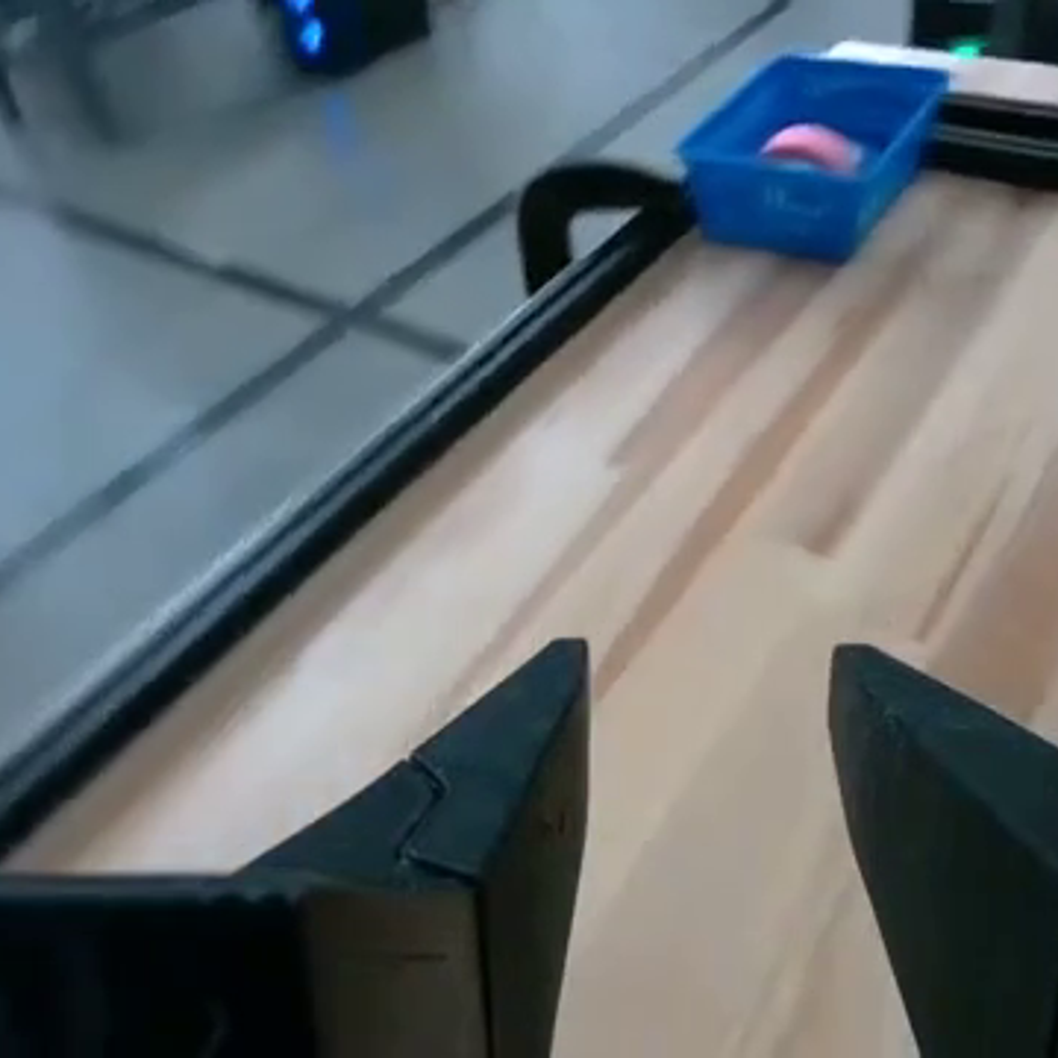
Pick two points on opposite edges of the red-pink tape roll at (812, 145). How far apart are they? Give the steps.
True span: about 5.3 cm
Edge pixels: (770, 137), (860, 154)
Apparent span = sqrt((860 - 770)^2 + (154 - 137)^2) = 92 px
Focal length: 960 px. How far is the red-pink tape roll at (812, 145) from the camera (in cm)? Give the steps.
Distance = focal length * true span / apparent span = 960 * 5.3 / 92 = 55.3 cm
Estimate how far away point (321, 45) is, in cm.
332.4
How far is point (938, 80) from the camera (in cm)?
57.3
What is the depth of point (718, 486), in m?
0.417
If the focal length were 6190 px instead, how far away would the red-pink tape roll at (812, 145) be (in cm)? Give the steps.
Distance = focal length * true span / apparent span = 6190 * 5.3 / 92 = 356.6 cm
